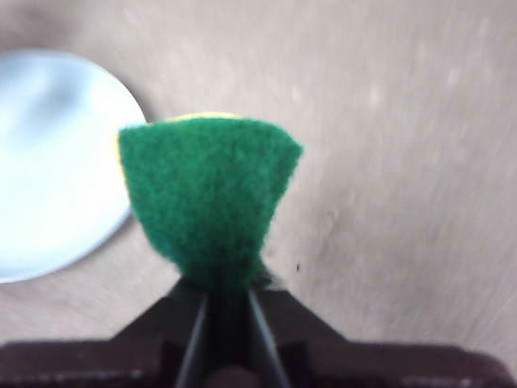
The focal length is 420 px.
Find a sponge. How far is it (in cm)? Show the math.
Pixel: (207, 179)
Edges: (209, 118), (209, 289)
Span in pixels = 289 - 118 = 171 px
Physical span ≈ 4.5 cm
Depth = focal length · physical span / span in pixels = 420 · 4.5 / 171 = 11.1 cm
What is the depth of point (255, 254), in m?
0.109
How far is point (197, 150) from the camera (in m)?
0.110
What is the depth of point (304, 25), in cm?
43.4
